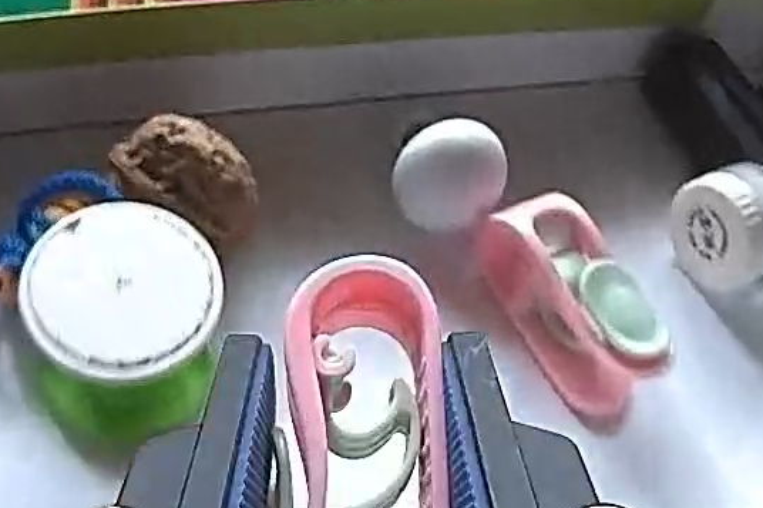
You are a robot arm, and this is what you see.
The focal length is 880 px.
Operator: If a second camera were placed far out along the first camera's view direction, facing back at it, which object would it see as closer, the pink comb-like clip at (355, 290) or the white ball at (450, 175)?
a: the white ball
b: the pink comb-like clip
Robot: a: the white ball
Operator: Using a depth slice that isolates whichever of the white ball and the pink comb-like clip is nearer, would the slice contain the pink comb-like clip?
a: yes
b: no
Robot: a: yes
